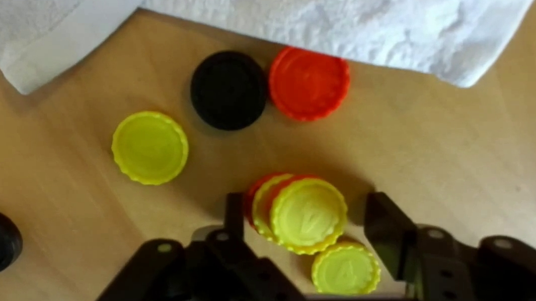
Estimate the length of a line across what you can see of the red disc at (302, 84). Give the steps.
Physical size ≈ 3.2 cm
Edges: (268, 77), (346, 95)
Size in the image = sqrt((346 - 268)^2 + (95 - 77)^2) = 80 px
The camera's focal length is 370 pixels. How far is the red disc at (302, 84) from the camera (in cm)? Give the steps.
Depth = focal length * physical size / size in the image = 370 * 3.2 / 80 = 14.8 cm
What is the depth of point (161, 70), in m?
0.150
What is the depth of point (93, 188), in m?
0.168
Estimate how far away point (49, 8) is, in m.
0.134
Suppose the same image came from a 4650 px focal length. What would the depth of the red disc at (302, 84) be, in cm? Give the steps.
Depth = focal length * physical size / size in the image = 4650 * 3.2 / 80 = 186.0 cm
